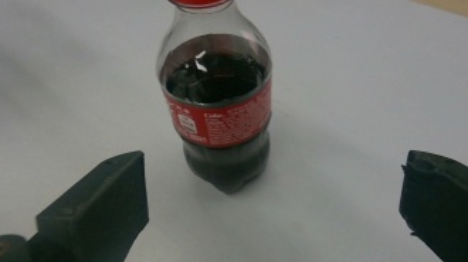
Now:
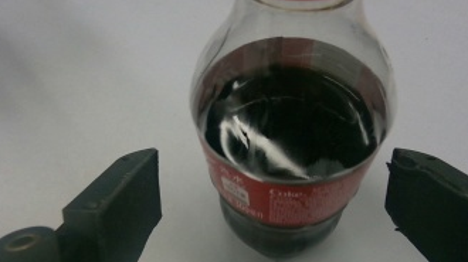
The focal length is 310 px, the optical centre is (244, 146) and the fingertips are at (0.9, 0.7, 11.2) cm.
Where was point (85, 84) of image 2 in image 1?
[80, 86]
